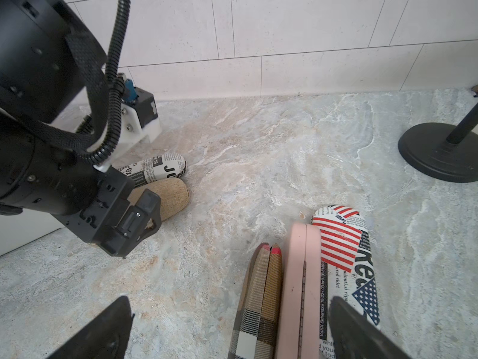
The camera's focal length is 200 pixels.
<question>Is the plaid oblong case at (258, 289) positioned to the left or right of the gripper in this frame?</question>
<answer>Right</answer>
<question>Does the pink oblong case at (299, 280) appear on the left or right relative to the tool tip?</question>
<answer>Right</answer>
